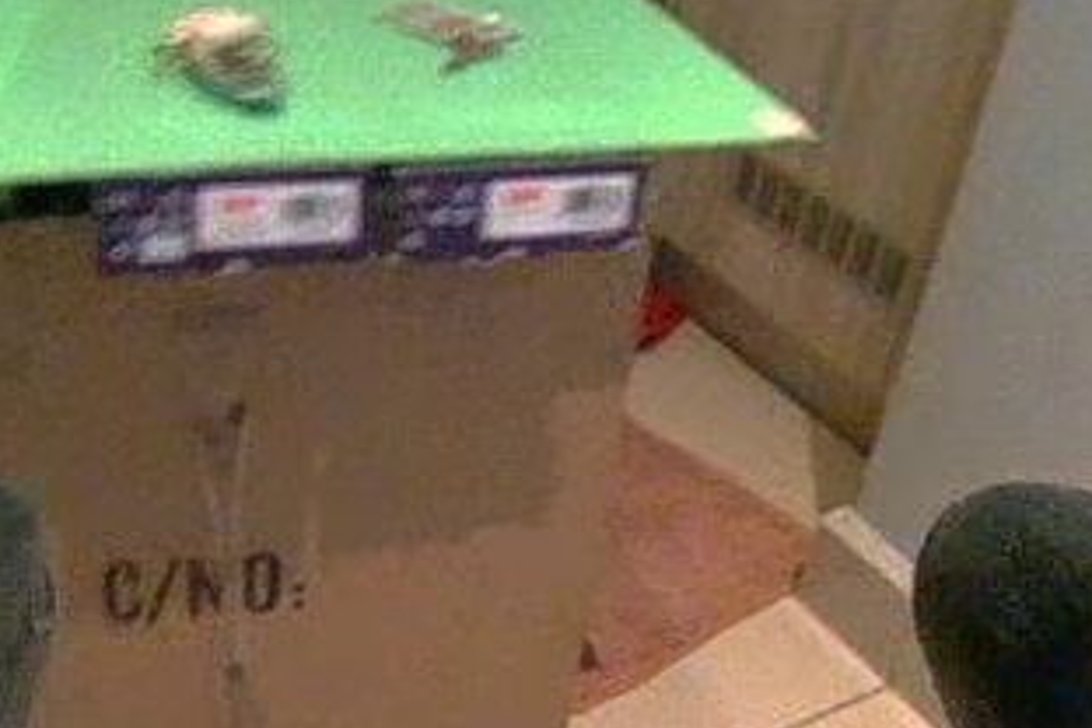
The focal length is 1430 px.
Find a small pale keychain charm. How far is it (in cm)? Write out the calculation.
Pixel: (222, 50)
Endpoints: (176, 25), (285, 80)
Size in pixels = √((285 - 176)² + (80 - 25)²) = 122 px
Physical size ≈ 6.3 cm
Depth = focal length · physical size / size in pixels = 1430 · 6.3 / 122 = 73.8 cm
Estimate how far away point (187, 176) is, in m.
0.629
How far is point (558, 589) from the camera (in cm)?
91.9
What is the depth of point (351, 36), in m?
0.783
